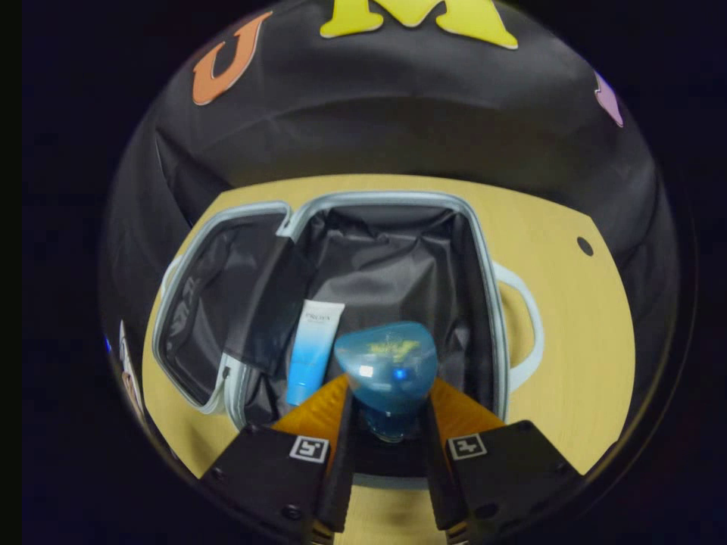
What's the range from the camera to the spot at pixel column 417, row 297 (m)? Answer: 0.285 m
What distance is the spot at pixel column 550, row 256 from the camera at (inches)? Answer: 11.9 in
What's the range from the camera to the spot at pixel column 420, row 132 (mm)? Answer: 392 mm
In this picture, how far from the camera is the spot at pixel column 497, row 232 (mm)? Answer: 347 mm
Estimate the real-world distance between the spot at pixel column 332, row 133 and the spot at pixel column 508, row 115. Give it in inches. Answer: 14.8 in
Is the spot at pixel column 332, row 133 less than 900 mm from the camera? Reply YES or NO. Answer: YES
